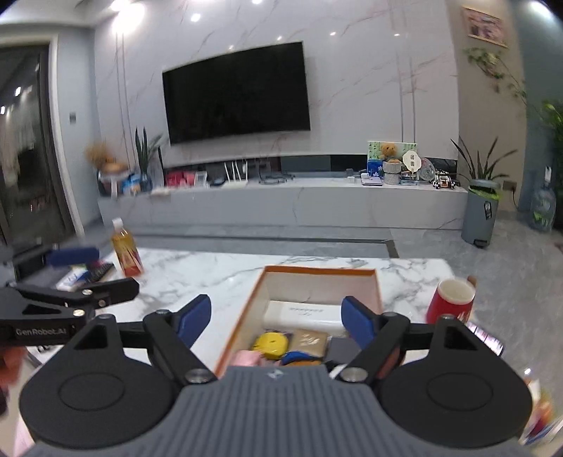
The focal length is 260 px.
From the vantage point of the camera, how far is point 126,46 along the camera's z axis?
174.8 centimetres

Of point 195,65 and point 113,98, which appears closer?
point 195,65

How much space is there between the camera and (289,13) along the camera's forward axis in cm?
143.8

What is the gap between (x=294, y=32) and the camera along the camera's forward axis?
1.510 metres

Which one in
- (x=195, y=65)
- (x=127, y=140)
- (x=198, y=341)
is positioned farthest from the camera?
(x=127, y=140)

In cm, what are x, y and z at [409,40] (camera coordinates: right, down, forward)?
(95.0, -142.1, 133.8)

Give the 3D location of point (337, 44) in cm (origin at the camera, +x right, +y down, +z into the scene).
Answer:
(42.7, -137.5, 149.3)

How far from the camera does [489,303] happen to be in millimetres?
944

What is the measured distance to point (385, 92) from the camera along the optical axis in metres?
1.583

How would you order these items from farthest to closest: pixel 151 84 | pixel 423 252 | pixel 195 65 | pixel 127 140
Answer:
pixel 127 140 → pixel 151 84 → pixel 195 65 → pixel 423 252

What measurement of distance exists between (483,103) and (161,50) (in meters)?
2.705

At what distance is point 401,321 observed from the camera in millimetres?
87

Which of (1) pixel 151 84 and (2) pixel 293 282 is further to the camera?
(1) pixel 151 84

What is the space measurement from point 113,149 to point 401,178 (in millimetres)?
2722

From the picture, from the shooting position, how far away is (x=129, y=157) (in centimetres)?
227.9

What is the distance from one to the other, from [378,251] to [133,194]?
2116 millimetres

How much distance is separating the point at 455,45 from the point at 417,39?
1.075 feet

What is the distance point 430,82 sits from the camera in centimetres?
144.7

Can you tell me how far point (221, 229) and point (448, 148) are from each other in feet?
6.162

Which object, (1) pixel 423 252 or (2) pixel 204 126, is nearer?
(1) pixel 423 252

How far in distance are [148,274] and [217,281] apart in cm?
23.4

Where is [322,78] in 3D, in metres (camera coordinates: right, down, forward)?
(0.317, -1.135, 1.642)

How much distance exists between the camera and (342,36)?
1452 mm
